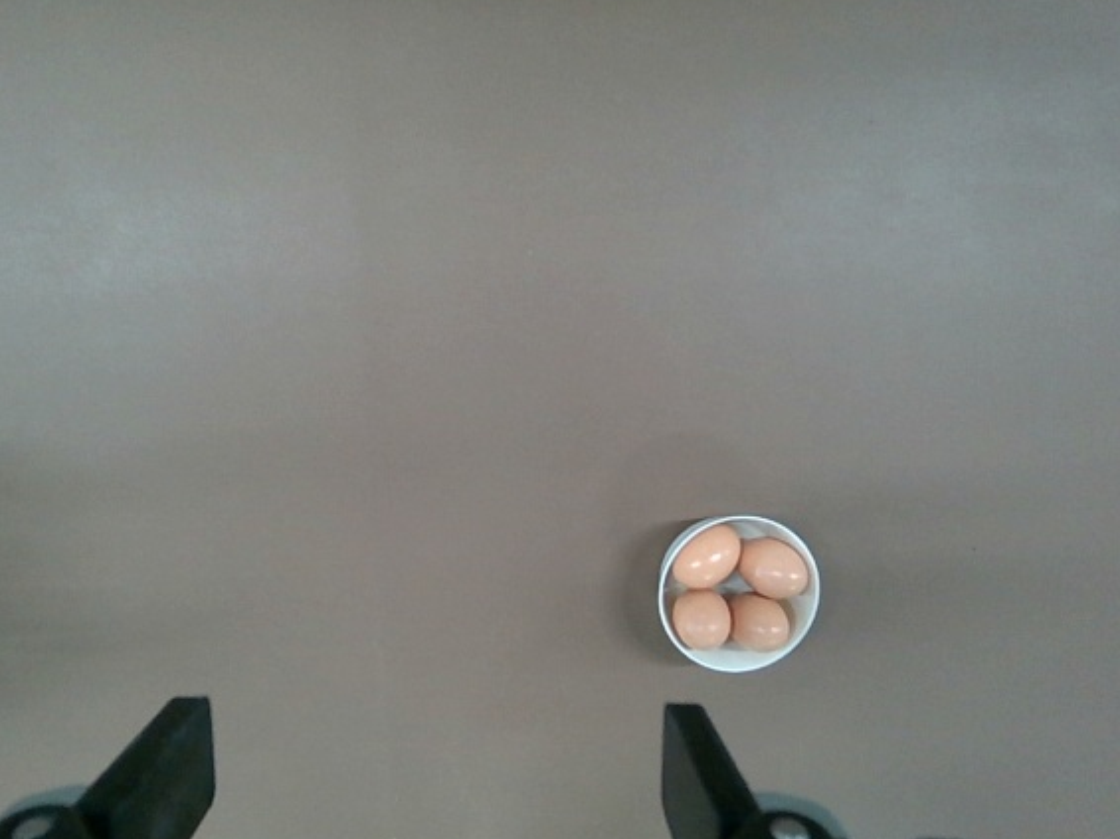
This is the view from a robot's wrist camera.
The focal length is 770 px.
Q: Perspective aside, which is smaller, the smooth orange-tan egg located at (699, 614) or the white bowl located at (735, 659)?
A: smooth orange-tan egg
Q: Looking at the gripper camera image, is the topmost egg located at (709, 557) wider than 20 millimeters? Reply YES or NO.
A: YES
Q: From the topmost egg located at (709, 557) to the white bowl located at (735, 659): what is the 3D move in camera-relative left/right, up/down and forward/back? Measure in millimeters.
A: right 26, then down 82, then forward 23
